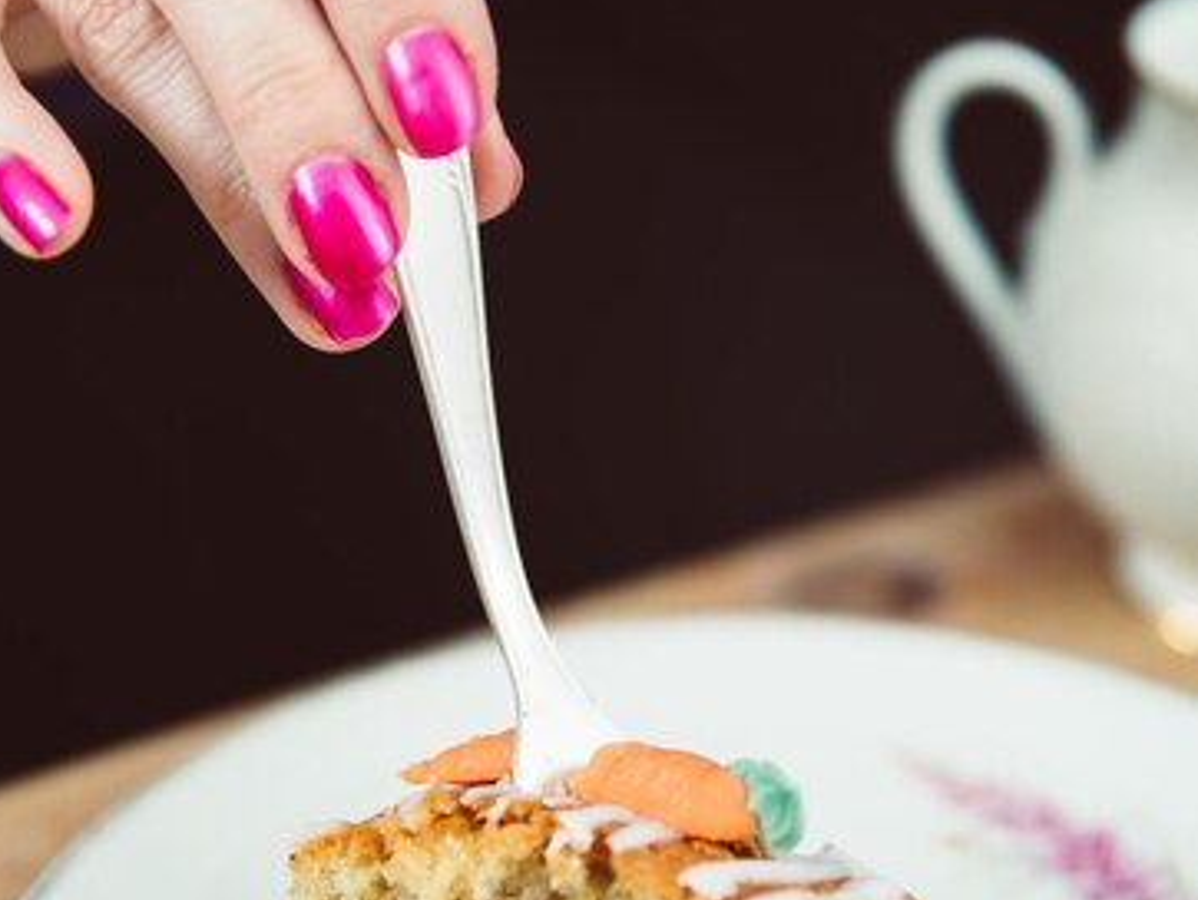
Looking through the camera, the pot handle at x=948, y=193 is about 542 mm away.
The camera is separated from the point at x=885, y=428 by 707 mm.
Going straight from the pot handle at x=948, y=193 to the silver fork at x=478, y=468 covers 166 mm.
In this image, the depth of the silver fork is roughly 399 mm.
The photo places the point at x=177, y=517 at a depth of 605 mm.
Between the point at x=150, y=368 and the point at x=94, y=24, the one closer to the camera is the point at x=94, y=24.
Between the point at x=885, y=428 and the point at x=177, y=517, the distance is 171 mm.
